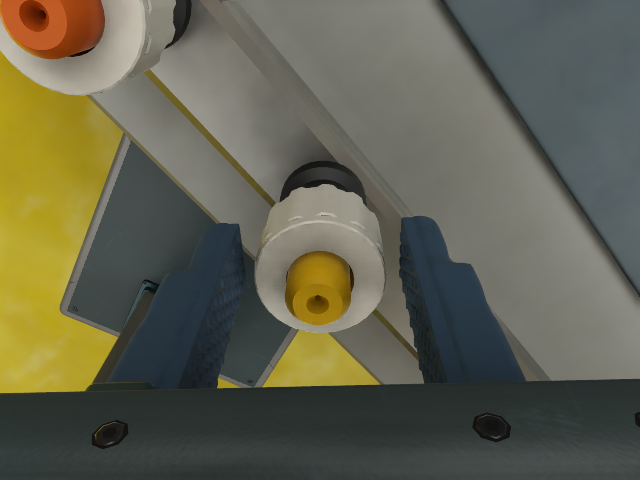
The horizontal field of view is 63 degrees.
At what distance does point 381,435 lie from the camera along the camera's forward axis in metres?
0.07

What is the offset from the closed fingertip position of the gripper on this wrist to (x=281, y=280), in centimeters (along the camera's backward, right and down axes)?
(1.7, -1.1, 0.9)

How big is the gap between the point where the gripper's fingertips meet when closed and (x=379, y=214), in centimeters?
4.3

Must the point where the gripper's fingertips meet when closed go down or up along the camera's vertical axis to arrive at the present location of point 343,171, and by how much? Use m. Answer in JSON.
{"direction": "up", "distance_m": 0.027}

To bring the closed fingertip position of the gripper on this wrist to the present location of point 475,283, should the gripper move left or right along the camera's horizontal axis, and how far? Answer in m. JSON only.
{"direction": "right", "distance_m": 0.036}

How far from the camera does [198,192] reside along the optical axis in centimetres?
27.4

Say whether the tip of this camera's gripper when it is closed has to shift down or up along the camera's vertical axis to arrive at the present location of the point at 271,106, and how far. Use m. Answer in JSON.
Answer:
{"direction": "up", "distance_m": 0.049}

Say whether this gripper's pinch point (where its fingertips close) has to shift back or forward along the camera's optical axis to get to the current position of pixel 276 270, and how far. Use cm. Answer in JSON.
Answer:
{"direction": "back", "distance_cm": 1.8}

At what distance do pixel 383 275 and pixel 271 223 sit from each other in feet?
0.12

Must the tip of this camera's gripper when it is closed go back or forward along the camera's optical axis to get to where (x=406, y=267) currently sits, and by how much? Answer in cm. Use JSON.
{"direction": "back", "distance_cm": 1.9}

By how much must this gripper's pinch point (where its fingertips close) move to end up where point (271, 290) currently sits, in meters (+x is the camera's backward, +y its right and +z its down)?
(0.015, -0.014, 0.012)

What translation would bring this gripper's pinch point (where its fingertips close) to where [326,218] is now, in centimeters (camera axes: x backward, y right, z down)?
(2.4, 0.1, -0.8)

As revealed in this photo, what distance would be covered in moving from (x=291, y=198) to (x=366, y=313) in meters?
0.04

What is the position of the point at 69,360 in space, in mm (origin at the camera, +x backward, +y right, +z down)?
(-1389, -662, 318)

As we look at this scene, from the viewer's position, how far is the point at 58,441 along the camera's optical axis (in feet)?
0.23

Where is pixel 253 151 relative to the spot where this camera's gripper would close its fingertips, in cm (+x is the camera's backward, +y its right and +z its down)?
(-2.5, -2.4, -3.4)

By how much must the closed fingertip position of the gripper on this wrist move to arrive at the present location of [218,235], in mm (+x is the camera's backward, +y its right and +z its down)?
(13, -30, -4)

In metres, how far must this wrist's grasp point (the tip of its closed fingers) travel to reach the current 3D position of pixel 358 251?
0.02

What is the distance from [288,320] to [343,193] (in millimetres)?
42

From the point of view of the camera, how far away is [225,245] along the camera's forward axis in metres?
0.15
